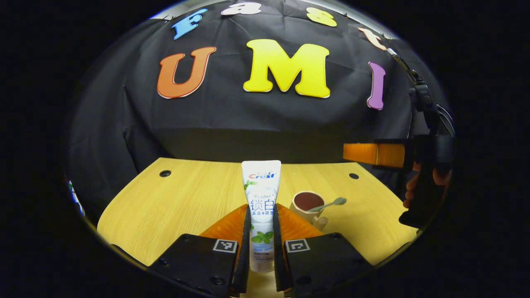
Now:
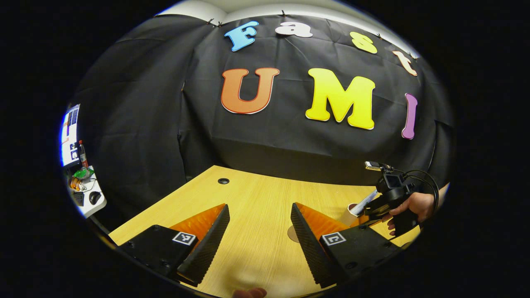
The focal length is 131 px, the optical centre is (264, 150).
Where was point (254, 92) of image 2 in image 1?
[188, 73]
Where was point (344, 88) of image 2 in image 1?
[290, 56]
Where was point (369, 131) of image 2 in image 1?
[324, 100]
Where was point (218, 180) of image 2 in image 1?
[160, 173]
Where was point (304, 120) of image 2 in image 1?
[243, 94]
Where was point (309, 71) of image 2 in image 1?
[248, 43]
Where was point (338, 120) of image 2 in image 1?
[284, 89]
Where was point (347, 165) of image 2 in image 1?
[301, 140]
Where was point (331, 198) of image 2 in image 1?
[287, 182]
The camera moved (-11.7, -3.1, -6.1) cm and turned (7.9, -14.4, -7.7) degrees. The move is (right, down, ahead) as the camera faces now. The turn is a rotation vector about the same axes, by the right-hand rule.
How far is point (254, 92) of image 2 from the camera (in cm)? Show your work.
Match in image 1: (188, 73)
Lens distortion: too large to triangulate
Estimated depth ≈ 59.8 cm
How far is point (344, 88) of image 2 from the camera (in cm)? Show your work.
Match in image 1: (290, 56)
Lens distortion: too large to triangulate
Estimated depth ≈ 48.4 cm
